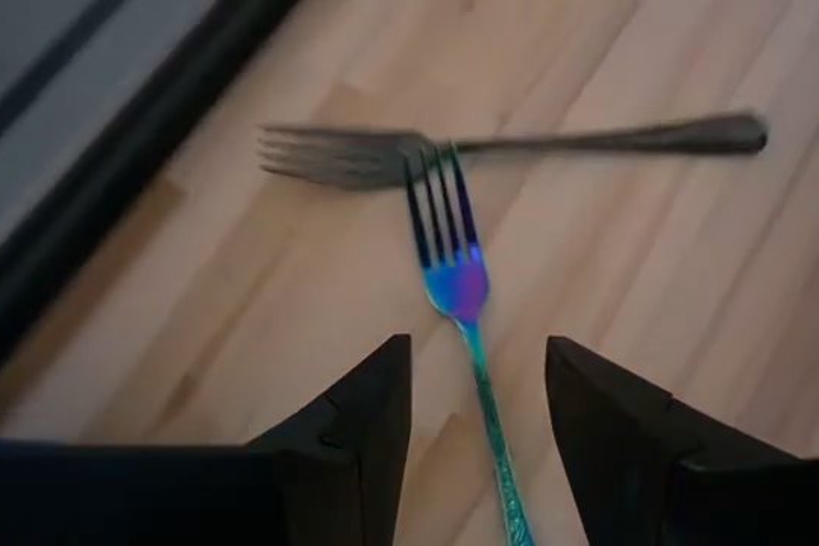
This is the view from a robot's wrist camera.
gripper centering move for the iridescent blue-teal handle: Right: 1 cm, down: 8 cm
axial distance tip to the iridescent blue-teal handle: 4 cm
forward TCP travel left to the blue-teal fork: 9 cm
